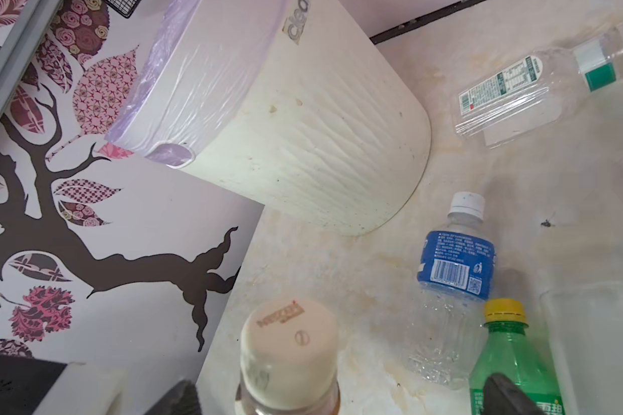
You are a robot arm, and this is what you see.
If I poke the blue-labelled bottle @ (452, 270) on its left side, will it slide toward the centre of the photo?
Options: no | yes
no
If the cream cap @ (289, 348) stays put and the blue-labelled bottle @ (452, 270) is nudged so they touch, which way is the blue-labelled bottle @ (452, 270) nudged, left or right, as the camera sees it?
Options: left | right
left
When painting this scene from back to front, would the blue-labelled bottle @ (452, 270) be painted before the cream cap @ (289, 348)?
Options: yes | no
yes
